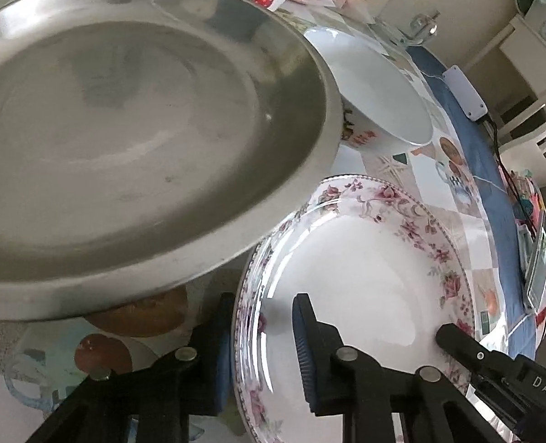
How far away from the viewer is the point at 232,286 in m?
0.130

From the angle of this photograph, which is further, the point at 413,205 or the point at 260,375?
the point at 413,205

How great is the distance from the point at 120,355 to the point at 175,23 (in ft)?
0.680

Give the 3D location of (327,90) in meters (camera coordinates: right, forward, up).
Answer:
(0.025, 0.116, 0.060)

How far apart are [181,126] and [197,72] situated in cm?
4.6

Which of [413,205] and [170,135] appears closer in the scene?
[170,135]

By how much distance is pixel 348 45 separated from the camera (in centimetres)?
19.0

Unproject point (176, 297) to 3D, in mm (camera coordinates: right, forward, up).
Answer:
(-44, 118, -34)

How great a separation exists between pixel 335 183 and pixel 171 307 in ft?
0.343

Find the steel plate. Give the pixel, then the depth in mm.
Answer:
[104, 137], 103 mm

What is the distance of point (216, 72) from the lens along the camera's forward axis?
146mm

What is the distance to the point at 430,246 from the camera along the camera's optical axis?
0.588 ft

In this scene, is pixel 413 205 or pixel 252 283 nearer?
pixel 252 283

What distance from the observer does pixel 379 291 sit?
16.2 cm

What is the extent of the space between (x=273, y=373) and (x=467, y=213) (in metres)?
0.275

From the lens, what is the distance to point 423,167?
0.248 m

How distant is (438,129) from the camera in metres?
0.308

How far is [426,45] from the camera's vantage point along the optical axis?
48.8cm
